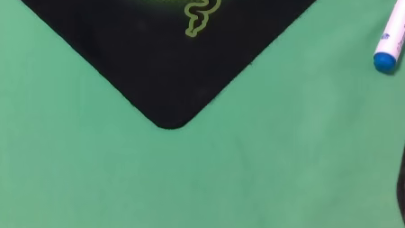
How far in front of the end effector tip, along its axis, is the pen near x=404, y=3?
Answer: 30 cm.
Is the pen near x=404, y=3 leftward or rightward of the gripper?
Answer: Right.
